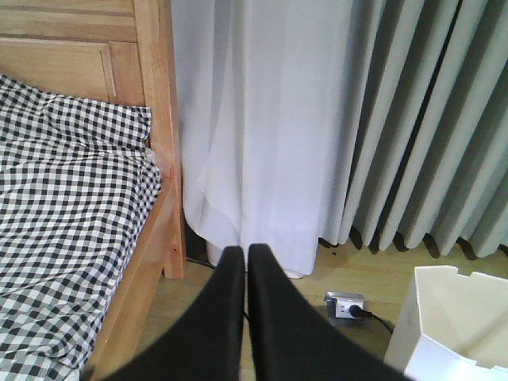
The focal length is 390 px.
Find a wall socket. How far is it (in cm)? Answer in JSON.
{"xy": [339, 302], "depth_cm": 120.1}
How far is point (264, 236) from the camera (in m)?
1.17
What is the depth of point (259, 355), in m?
0.08
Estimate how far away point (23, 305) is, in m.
0.54
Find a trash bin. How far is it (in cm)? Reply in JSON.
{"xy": [450, 333], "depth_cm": 80.5}
